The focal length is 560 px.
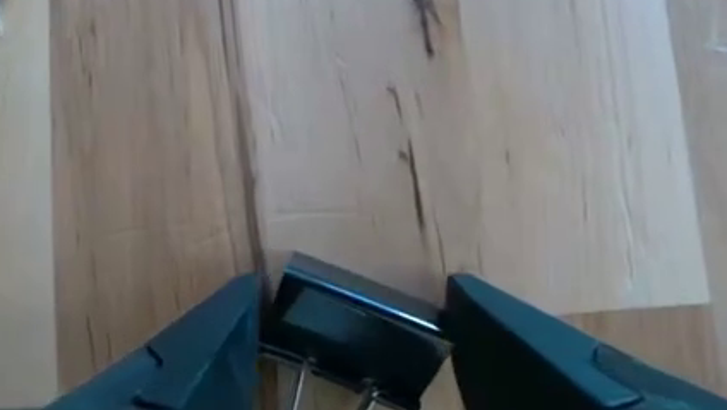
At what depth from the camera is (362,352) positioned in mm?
101

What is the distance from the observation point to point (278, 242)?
0.103 metres

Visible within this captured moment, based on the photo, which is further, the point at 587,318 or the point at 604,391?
the point at 587,318

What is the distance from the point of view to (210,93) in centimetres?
10.6

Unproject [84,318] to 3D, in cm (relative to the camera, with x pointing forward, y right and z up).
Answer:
(9.9, -5.2, -2.1)

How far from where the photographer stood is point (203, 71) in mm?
106

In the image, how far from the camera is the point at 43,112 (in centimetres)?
10.3

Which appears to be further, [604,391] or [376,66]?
[376,66]

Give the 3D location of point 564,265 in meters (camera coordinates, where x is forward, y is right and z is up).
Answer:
(0.107, 0.037, -0.011)

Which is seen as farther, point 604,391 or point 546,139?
point 546,139

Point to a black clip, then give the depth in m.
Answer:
(357, 325), 0.100 m

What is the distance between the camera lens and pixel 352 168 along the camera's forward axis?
0.106 meters

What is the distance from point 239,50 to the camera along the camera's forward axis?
107 millimetres

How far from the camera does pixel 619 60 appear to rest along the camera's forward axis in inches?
4.43

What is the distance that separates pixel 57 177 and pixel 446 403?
8.4cm

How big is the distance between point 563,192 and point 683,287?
2.8cm

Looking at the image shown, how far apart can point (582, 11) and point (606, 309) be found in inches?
2.27

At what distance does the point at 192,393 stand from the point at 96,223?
2.15 inches
